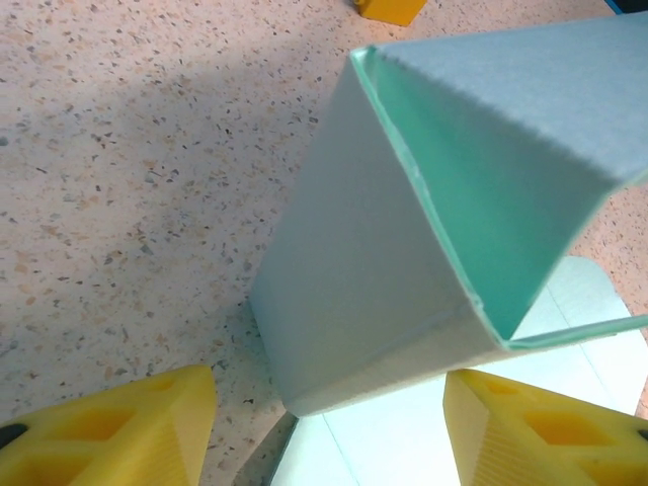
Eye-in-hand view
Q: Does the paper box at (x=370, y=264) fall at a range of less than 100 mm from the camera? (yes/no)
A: yes
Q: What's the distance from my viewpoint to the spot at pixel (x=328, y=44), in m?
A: 0.217 m
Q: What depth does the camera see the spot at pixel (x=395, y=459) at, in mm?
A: 146 mm
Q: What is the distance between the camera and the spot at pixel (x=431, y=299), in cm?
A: 6.2 cm
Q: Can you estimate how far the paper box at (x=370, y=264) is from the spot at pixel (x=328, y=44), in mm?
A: 183 mm
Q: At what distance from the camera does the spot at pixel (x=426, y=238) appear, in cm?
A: 6.0 cm
